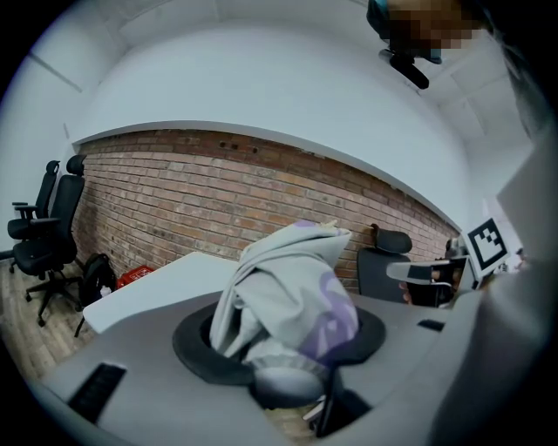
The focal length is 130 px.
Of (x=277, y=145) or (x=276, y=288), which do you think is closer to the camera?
(x=276, y=288)

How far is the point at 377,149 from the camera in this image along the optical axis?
579mm

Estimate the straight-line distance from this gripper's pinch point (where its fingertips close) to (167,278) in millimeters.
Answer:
480

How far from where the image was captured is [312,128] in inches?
21.52

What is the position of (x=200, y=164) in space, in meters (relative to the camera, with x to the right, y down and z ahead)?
(-0.435, -0.341, 0.648)

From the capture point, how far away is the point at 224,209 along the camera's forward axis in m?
0.671

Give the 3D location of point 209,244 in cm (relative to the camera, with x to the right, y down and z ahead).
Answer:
(-37.4, 11.1, 67.2)

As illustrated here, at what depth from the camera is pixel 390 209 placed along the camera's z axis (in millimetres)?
748

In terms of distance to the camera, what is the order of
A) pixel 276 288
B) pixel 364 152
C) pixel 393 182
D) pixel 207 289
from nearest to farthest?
1. pixel 276 288
2. pixel 207 289
3. pixel 364 152
4. pixel 393 182

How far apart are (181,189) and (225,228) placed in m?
0.353

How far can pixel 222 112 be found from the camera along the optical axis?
508mm

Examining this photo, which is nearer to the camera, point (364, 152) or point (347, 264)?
point (364, 152)

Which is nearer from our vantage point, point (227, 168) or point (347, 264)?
point (227, 168)

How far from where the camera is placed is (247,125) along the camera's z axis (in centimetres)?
52.6

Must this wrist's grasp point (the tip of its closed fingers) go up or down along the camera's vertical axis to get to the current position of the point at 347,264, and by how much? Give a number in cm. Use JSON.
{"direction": "down", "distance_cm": 19.5}

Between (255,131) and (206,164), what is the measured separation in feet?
1.061

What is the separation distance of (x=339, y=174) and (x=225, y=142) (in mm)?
686

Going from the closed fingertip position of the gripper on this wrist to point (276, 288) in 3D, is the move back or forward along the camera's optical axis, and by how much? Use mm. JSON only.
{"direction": "back", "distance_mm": 43}

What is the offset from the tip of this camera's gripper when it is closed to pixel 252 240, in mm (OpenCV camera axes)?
(-143, 36, 579)

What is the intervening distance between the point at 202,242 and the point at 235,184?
37.0 cm

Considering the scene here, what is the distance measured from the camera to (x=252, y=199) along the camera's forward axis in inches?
26.74

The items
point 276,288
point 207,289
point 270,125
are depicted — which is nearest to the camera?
point 276,288

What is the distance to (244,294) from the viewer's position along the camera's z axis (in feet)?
0.220

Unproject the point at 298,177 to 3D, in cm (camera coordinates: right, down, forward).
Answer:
(11.4, -25.7, 69.1)

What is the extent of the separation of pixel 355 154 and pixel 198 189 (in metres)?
0.855

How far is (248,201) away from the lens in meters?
0.678

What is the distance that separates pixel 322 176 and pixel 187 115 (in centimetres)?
81.7
